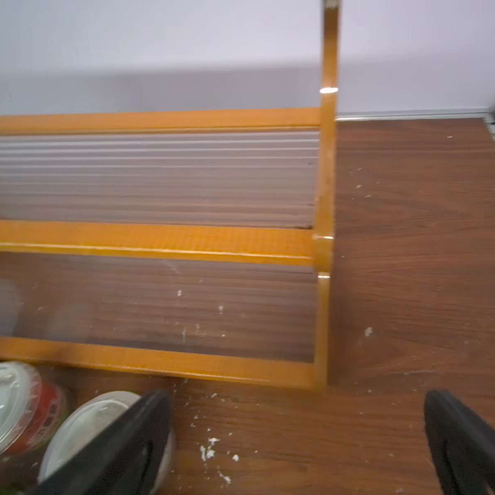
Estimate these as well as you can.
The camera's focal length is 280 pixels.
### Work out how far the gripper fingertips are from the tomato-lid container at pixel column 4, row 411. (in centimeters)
26.6 cm, roughly.

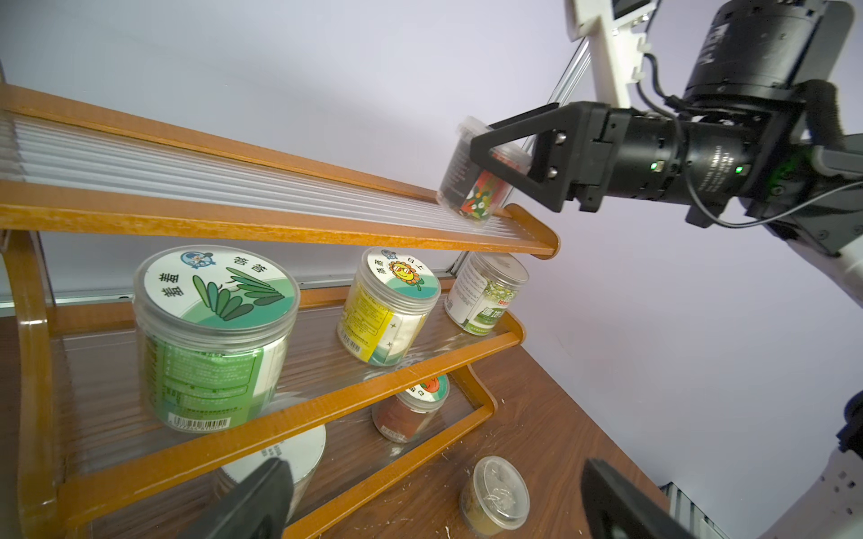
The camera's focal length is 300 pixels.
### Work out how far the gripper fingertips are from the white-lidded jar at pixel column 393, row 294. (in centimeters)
18.1 cm, roughly.

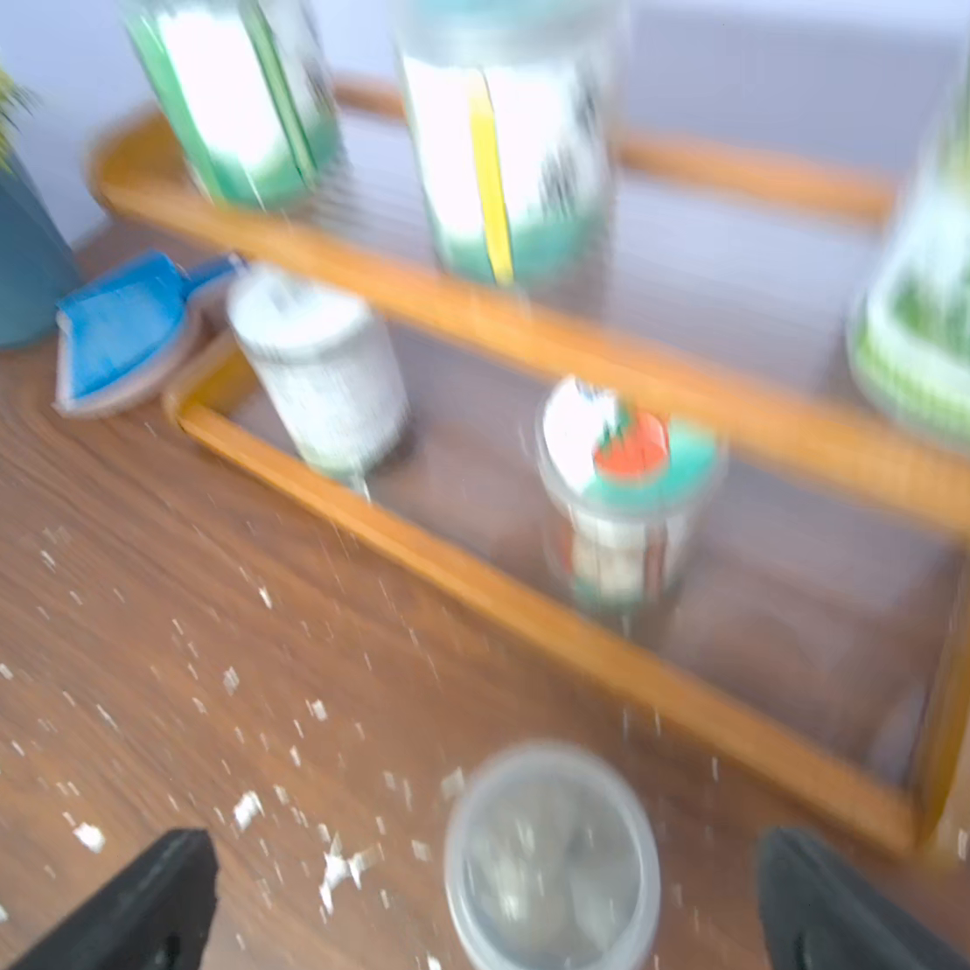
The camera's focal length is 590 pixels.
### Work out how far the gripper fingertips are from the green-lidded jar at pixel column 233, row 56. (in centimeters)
29.8 cm, roughly.

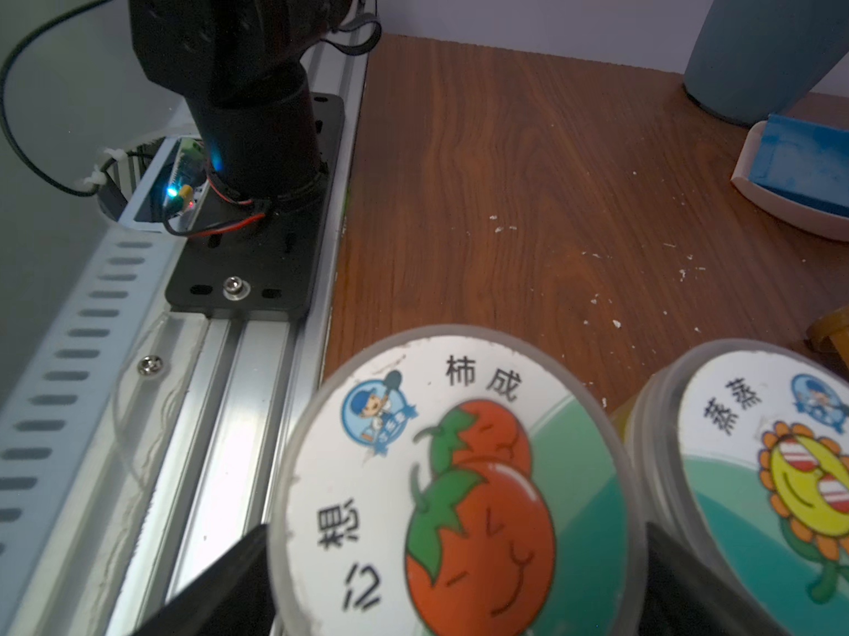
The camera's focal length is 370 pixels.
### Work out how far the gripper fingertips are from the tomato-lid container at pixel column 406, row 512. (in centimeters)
3.3 cm, roughly.

